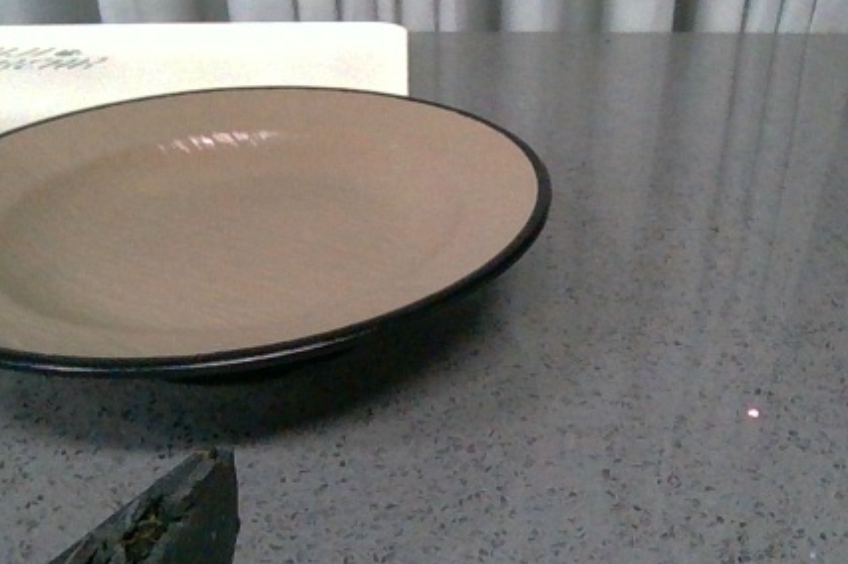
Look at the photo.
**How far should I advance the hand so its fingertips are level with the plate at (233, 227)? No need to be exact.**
The plate at (233, 227) is 21 cm ahead.

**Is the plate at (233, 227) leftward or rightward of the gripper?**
I'm going with left.

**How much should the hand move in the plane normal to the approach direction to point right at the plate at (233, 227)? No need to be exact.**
Shift 10 cm to the left and 6 cm down.

